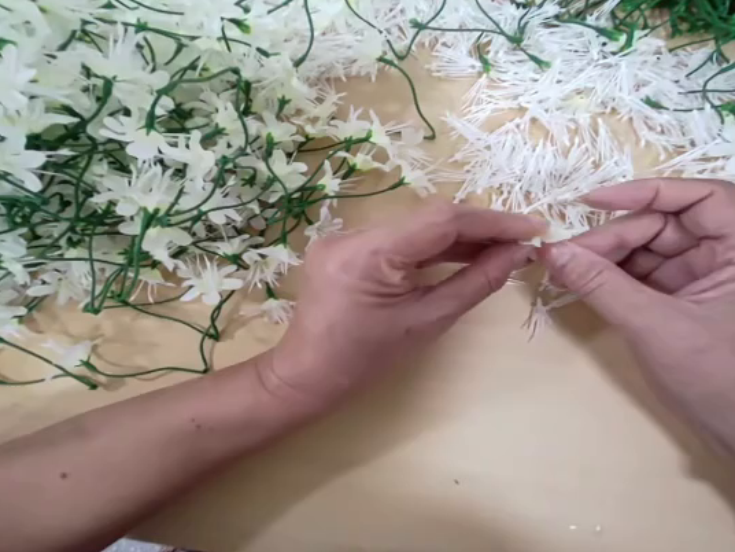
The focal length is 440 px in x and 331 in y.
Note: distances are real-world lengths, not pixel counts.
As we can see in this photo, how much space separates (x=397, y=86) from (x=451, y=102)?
0.118 feet

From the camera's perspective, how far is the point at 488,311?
244mm

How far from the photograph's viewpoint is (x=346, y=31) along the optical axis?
0.832 ft

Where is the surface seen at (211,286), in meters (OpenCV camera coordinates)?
(-0.079, 0.006, 0.221)

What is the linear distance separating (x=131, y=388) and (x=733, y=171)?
1.192ft

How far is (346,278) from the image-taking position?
0.164 meters

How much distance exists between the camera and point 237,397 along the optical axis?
0.639ft

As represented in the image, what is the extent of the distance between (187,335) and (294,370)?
9.7 cm

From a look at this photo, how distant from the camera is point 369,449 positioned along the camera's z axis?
0.783ft

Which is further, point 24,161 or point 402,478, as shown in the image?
point 402,478

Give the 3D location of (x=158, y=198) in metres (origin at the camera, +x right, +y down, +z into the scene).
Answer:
(-0.090, -0.044, 0.183)

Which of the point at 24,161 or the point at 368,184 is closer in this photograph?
the point at 24,161

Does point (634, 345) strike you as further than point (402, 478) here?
No

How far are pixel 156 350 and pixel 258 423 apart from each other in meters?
0.099

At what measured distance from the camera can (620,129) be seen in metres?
0.250

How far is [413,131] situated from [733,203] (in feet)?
0.487

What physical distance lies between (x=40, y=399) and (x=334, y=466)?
6.87 inches

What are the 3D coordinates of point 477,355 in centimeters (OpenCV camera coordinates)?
(5.8, 5.6, 24.2)

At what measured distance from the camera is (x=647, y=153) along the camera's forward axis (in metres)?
0.248

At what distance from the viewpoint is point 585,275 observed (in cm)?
17.4

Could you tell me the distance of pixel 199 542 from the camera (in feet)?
0.784
